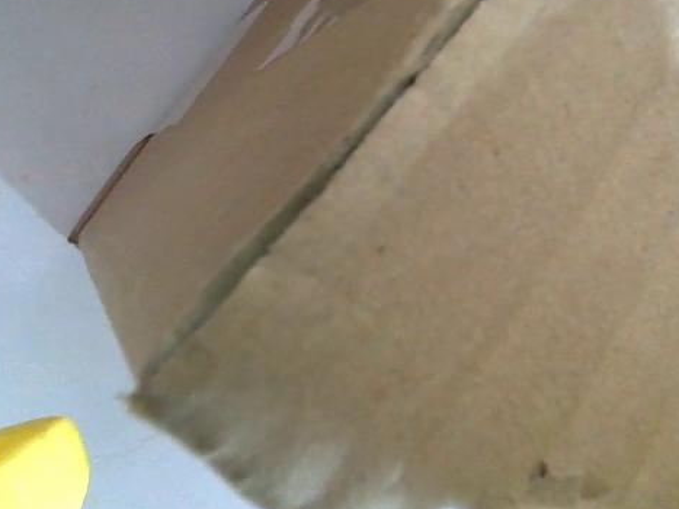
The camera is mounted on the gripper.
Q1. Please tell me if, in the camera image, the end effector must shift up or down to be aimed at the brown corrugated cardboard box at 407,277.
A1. Up.

